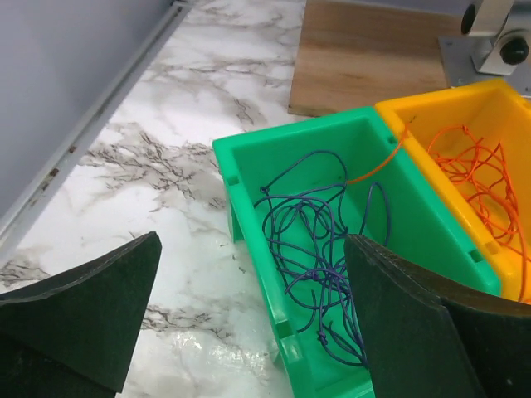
how far is the yellow plastic bin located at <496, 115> away from the gripper tips
Measure in centimetres. No need to be exact.
24cm.
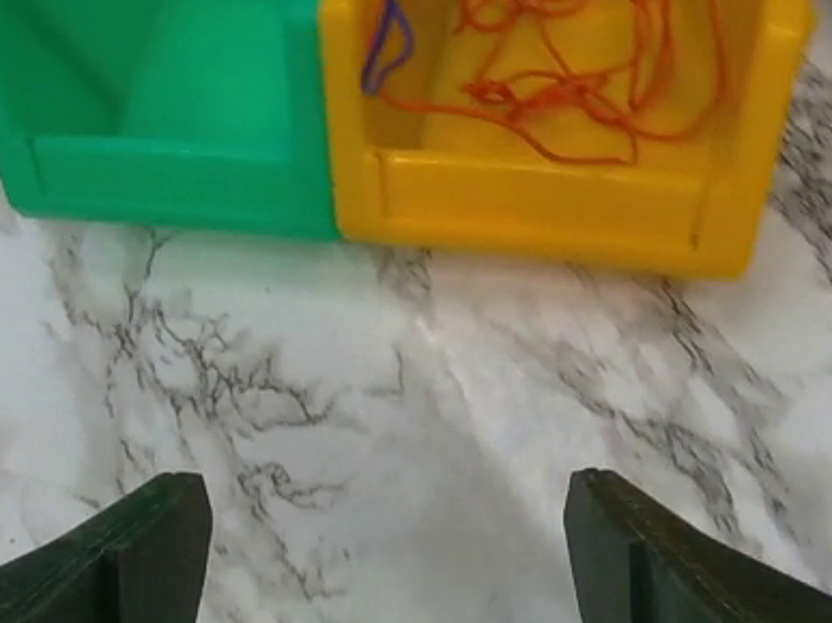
how far is the yellow plastic bin located at <435, 181> away from the gripper tips
Measure in centimetres. No need to be exact.
12cm.
